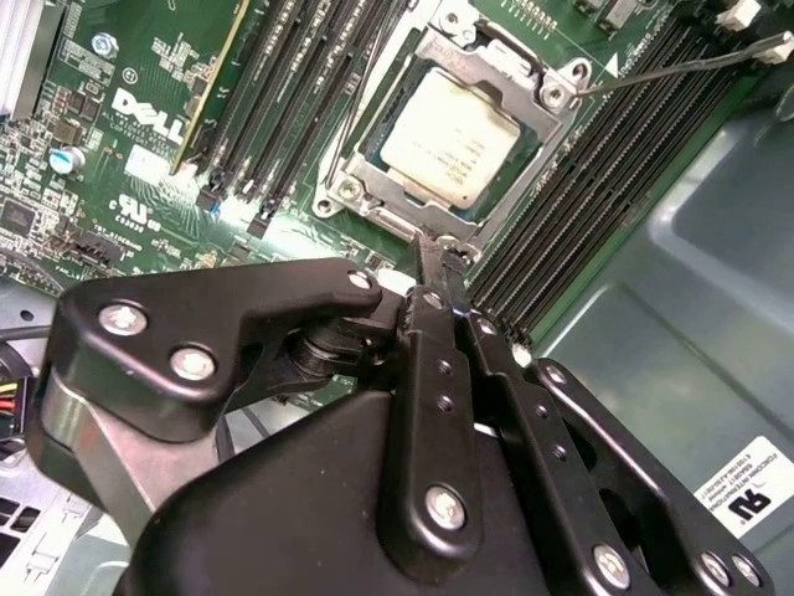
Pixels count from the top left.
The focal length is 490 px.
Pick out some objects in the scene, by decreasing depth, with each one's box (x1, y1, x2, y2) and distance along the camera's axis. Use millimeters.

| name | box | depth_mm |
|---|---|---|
| green motherboard | [0, 0, 757, 314] | 183 |
| silver capacitor | [48, 147, 86, 176] | 176 |
| black square chip | [81, 97, 102, 122] | 176 |
| black square chip | [67, 92, 86, 113] | 174 |
| metal CPU socket bracket | [315, 0, 592, 260] | 169 |

